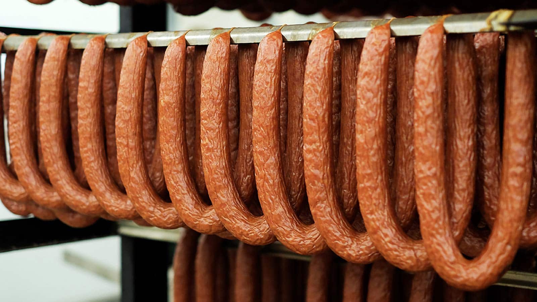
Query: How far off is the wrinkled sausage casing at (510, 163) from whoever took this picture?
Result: 85.2 centimetres
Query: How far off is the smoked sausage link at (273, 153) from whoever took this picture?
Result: 96.1 centimetres
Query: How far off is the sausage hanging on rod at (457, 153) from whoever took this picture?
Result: 89.1 centimetres
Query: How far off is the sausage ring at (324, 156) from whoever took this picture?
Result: 92.7 centimetres
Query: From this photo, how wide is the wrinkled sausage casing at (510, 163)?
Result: 12.1 centimetres
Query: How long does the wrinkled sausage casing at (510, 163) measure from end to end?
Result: 28.1 centimetres
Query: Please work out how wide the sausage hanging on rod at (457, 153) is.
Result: 13.2 centimetres
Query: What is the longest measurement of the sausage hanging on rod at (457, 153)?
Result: 25.8 centimetres
